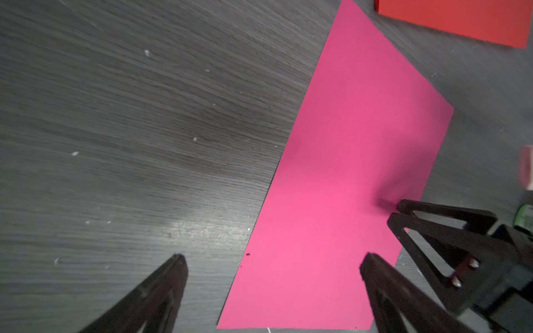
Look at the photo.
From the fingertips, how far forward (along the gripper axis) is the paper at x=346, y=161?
0.108 meters more.
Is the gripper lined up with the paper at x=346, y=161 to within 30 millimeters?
No
